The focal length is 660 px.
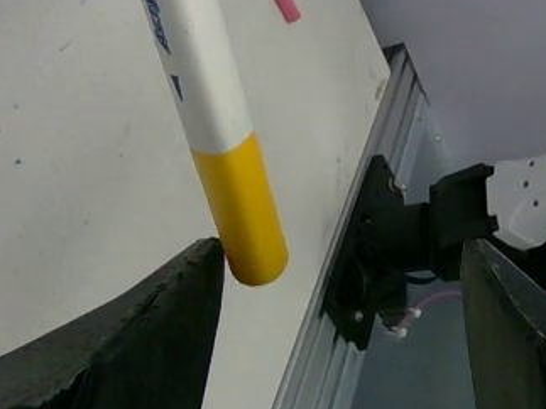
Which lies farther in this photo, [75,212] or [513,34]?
[513,34]

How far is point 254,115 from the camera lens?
0.511m

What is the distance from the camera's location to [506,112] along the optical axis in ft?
2.670

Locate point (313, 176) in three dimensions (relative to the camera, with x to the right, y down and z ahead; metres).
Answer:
(0.036, -0.025, 0.574)

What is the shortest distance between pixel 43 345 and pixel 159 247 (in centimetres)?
31.5

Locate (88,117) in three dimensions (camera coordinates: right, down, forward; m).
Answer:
(-0.098, -0.048, 0.376)

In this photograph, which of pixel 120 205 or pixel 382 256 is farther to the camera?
pixel 382 256

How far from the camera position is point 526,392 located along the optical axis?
0.272ft

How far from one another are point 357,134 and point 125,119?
31.4cm

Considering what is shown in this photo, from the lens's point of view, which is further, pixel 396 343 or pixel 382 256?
pixel 396 343

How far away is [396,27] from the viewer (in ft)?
2.569

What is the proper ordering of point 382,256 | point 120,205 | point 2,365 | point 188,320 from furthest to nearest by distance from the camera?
point 382,256 > point 120,205 > point 188,320 > point 2,365

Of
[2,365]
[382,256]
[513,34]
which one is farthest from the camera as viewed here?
[513,34]

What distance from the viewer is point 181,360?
121 millimetres

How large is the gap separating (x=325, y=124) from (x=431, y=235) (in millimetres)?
141

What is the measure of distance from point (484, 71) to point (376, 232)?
0.316 meters

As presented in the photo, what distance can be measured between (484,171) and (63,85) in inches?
13.11

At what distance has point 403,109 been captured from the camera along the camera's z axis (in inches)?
30.30

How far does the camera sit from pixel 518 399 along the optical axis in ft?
0.291

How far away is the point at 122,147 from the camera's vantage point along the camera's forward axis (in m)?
0.394

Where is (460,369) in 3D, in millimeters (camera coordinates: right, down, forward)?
(232, 203, 810)

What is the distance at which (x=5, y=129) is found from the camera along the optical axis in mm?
333

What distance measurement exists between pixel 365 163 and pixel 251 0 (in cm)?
21.7
